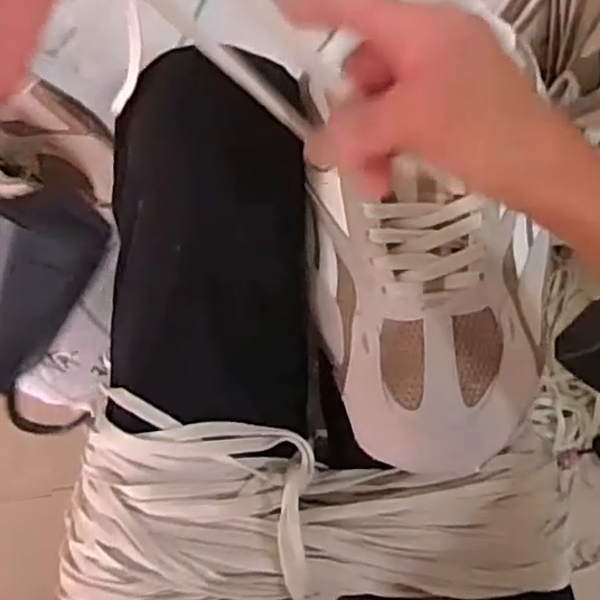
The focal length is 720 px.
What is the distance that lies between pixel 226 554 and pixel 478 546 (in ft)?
0.459

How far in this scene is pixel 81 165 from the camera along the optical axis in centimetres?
62.6

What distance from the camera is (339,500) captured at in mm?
411

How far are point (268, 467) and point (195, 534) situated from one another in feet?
0.187

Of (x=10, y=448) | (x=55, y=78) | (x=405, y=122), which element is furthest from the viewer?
(x=10, y=448)

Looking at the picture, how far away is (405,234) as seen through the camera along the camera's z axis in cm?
38.3

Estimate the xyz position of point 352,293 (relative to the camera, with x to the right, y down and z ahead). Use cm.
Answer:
(2.9, -0.3, 40.3)

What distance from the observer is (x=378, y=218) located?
38.1 centimetres

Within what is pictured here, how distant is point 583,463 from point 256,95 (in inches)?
24.31

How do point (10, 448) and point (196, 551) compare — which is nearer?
point (196, 551)

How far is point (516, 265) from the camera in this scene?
40.2cm

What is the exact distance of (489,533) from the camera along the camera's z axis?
0.396 meters

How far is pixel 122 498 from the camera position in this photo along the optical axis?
0.393 meters

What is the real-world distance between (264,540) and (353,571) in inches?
2.06

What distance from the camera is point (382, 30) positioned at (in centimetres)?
27.2

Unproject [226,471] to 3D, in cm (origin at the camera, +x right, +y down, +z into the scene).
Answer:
(-4.0, 9.5, 39.4)

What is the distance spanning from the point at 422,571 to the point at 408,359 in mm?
120

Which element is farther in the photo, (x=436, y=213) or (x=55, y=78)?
(x=55, y=78)

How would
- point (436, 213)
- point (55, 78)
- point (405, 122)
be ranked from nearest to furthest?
point (405, 122) < point (436, 213) < point (55, 78)

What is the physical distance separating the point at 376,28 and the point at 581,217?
10.4cm

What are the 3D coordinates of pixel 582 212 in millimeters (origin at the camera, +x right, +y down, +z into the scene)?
(104, -32, 265)

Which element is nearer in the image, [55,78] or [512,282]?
[512,282]

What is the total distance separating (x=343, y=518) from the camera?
0.399 meters
